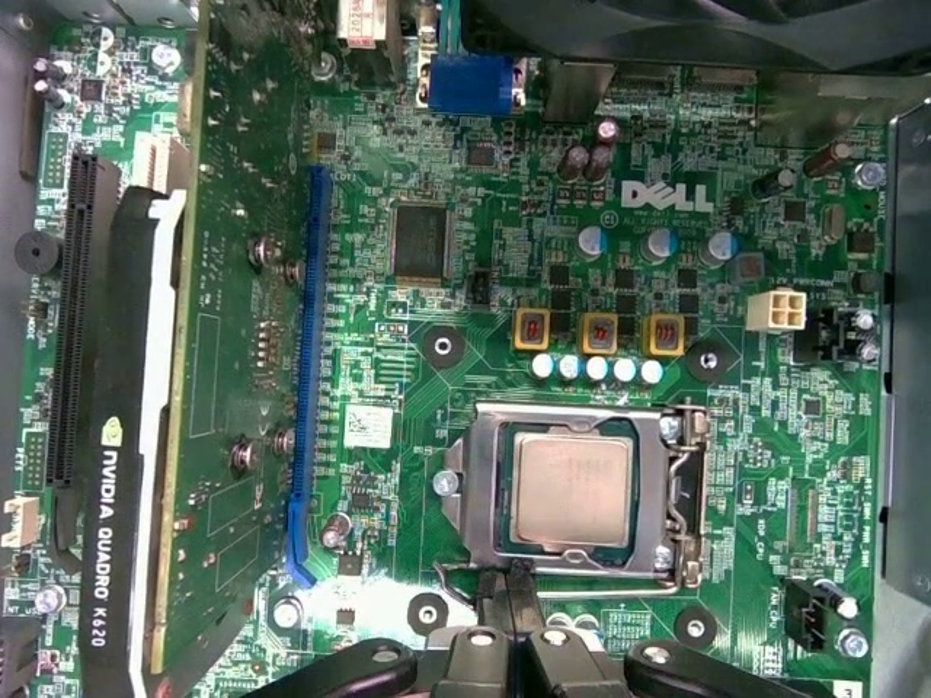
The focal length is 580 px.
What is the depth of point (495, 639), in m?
0.101
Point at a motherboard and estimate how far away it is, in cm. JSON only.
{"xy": [438, 189], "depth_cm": 16.4}
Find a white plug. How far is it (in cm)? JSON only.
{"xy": [786, 307], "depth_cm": 15.1}
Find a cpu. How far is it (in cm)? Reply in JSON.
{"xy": [570, 490], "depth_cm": 15.6}
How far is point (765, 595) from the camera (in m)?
0.161
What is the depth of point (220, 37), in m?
0.096
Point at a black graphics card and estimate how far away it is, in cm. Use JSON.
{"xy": [111, 435], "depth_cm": 9.2}
